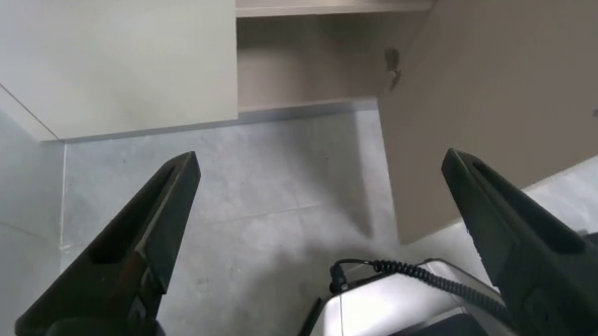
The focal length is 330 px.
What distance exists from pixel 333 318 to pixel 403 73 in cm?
54.9

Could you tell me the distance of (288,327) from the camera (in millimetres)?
738

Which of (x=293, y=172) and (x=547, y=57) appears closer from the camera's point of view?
(x=547, y=57)

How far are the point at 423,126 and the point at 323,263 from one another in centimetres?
40.0

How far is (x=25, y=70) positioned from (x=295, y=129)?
602 millimetres

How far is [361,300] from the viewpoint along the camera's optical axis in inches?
21.62

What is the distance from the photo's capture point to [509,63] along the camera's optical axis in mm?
521

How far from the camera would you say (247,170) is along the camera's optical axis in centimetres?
87.4

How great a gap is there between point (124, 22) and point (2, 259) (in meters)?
0.445

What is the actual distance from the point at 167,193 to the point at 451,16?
629mm

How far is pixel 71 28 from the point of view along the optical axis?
48.3 cm

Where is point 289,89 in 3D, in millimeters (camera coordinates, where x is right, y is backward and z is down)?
(-25, -851, -201)

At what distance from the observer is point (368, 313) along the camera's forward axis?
543mm

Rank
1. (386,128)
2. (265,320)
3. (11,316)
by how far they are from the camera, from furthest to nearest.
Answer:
1. (386,128)
2. (265,320)
3. (11,316)

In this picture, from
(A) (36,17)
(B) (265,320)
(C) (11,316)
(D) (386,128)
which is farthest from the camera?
(D) (386,128)

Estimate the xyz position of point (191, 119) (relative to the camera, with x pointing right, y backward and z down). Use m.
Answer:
(-0.249, -0.762, -0.113)

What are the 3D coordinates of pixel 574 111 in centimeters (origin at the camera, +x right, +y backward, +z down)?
(37.1, -44.3, -7.7)

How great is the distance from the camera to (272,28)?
3.007 ft

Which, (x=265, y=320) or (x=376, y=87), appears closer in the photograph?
(x=265, y=320)

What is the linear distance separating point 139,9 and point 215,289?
576 millimetres

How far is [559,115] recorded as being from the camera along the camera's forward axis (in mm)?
463

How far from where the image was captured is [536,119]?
49.7 cm

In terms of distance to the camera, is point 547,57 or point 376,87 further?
point 376,87
